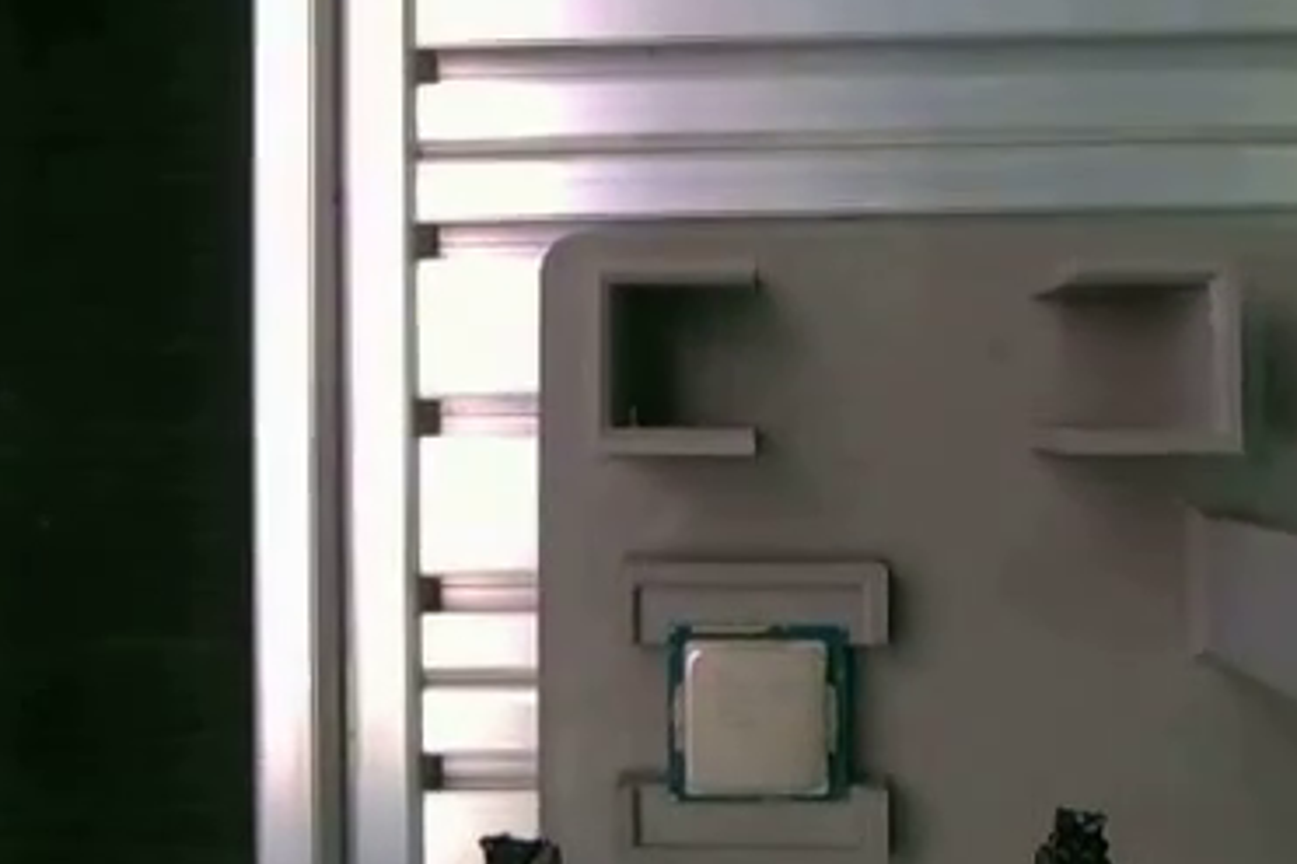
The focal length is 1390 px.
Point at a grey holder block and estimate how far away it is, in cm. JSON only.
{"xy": [669, 589], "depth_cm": 29.4}
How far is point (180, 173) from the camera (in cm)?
118.0
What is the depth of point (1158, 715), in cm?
30.1
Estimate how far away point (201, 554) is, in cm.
116.4
